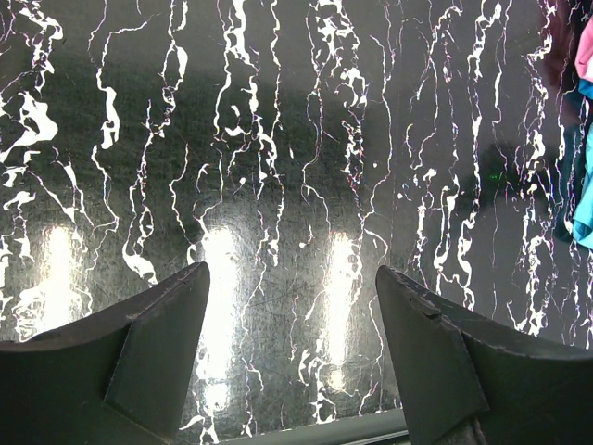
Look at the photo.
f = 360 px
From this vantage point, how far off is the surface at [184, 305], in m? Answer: 0.116 meters
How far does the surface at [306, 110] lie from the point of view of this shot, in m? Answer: 0.377 meters
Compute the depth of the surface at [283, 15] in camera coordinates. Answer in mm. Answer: 365 millimeters
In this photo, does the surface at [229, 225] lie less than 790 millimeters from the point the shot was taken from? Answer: yes
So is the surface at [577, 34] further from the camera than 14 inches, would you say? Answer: yes
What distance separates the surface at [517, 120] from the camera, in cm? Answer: 50.1 centimeters
